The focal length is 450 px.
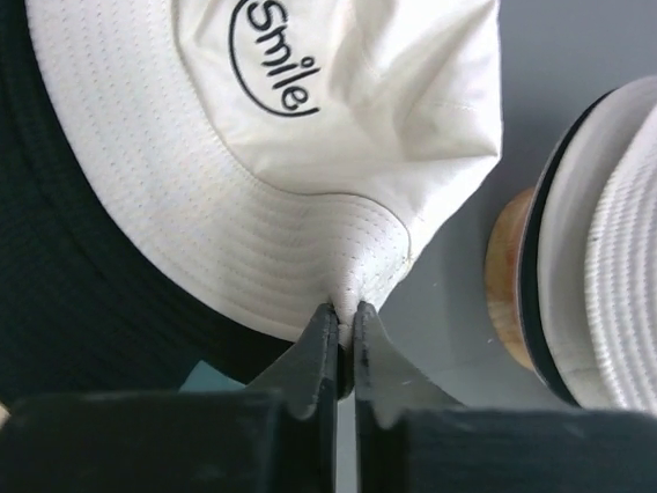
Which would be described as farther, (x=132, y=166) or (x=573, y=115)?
(x=573, y=115)

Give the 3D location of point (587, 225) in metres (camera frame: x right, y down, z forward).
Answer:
(0.134, -0.011, 0.229)

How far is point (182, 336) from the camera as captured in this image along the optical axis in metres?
0.211

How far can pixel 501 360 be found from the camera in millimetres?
333

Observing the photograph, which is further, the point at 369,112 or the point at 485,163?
the point at 369,112

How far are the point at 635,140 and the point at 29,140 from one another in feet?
0.918

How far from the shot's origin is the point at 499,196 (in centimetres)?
34.7

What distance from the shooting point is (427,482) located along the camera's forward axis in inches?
1.17

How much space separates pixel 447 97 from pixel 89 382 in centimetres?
20.0

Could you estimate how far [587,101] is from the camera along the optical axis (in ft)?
1.345

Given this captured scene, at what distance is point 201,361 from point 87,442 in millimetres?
187

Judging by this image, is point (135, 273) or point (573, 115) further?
point (573, 115)

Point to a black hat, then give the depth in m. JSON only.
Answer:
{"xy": [60, 267], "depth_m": 0.196}

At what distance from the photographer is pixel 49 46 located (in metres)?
0.188

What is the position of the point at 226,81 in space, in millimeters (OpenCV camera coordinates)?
(-48, -77, 215)

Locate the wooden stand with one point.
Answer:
(509, 267)

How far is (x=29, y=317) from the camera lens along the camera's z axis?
189mm

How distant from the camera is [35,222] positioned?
19.3cm

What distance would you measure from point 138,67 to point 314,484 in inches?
7.75
